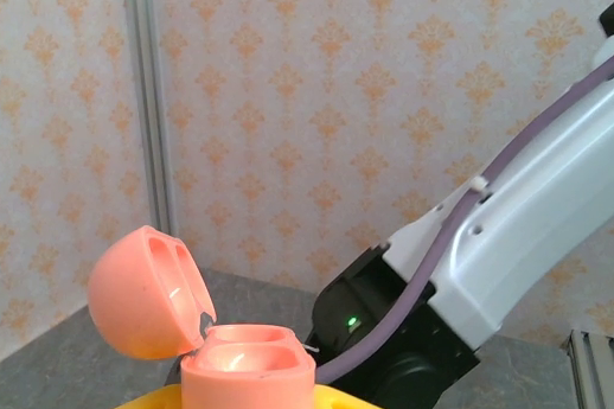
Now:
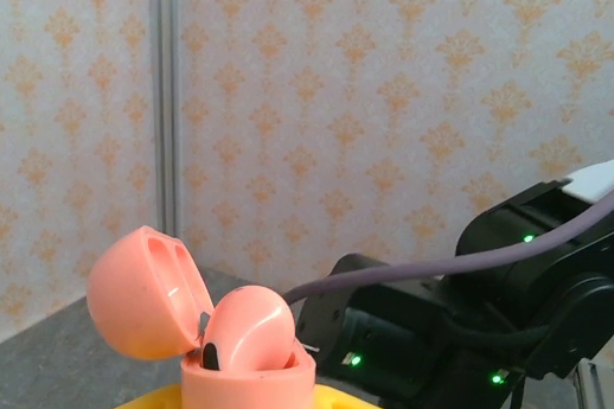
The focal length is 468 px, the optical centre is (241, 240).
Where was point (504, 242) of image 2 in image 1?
moved
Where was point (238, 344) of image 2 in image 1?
moved
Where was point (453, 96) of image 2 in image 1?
[429, 81]
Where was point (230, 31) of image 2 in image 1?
[207, 34]
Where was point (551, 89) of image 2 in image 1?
[523, 67]
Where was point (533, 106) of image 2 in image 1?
[507, 85]
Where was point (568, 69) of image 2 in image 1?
[537, 46]
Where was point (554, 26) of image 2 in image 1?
[520, 6]
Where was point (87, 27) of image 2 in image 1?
[66, 43]
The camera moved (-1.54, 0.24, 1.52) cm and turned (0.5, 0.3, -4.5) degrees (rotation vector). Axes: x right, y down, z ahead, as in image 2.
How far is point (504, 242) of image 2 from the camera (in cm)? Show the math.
Same point in image 1: it moved, so can't triangulate
Estimated depth ≈ 24.9 cm
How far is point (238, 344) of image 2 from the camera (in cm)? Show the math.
Same point in image 1: it moved, so can't triangulate
Estimated depth ≈ 7.1 cm
